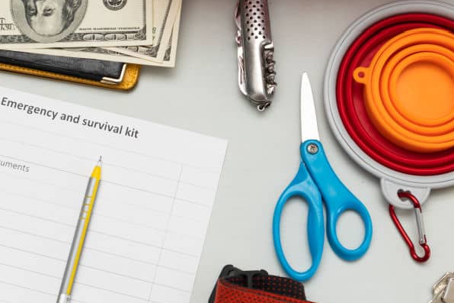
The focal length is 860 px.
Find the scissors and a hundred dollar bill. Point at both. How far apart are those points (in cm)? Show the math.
Scissors: at (319, 196), depth ≈ 56.9 cm
Hundred dollar bill: at (33, 1), depth ≈ 58.8 cm
Difference in the image plane ≈ 23.3 cm
Depth difference = 58.8 - 56.9 = 1.9 cm
Straight-line distance = √(difference in the image plane² + depth difference²) = √(23.3² + 1.9²) = 23.4 cm
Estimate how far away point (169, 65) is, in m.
0.58
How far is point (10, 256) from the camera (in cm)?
56.8
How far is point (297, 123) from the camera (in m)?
0.58
